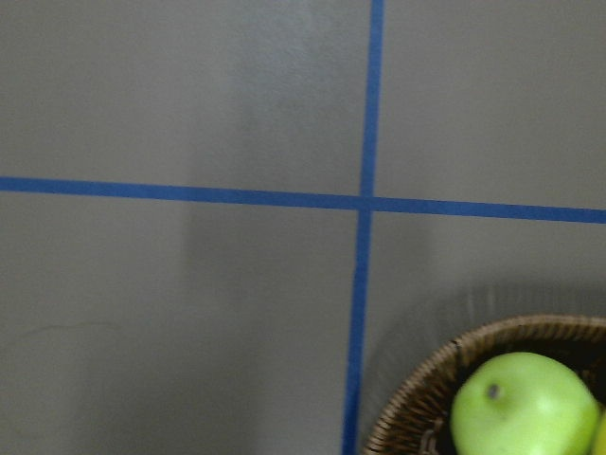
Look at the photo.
**Question:** Estimate how far from the lens pixel [191, 282] is.
**Answer:** ~284 millimeters.

**Question:** how far away is pixel [363, 305] from the camera in this shot
**Answer:** ~295 millimeters.

**Question:** i need the depth for pixel [230, 395]
**Answer:** ~279 millimeters.

**Question:** Need the farther of pixel [23, 175] and pixel [573, 141] from the camera.
**Answer:** Pixel [573, 141].

**Question:** How far apart, point to point, are pixel [363, 305] and pixel [230, 395]?
**Answer:** ~104 millimeters.

